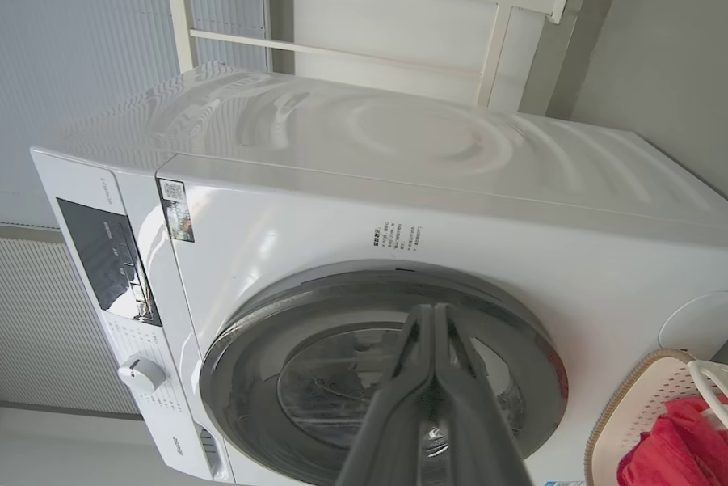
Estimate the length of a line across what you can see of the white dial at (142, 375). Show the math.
Actual size ≈ 5.3 cm
Opposite edges: (124, 362), (157, 387)
Apparent size = √((157 − 124)² + (387 − 362)²) = 41 px
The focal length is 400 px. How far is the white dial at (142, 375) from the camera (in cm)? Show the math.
Distance = focal length × actual size / apparent size = 400 × 5.3 / 41 = 51.7 cm
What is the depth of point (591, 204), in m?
0.45
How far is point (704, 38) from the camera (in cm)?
62.0
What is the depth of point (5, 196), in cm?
128.9
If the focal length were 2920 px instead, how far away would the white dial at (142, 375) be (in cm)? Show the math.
Distance = focal length × actual size / apparent size = 2920 × 5.3 / 41 = 377.5 cm
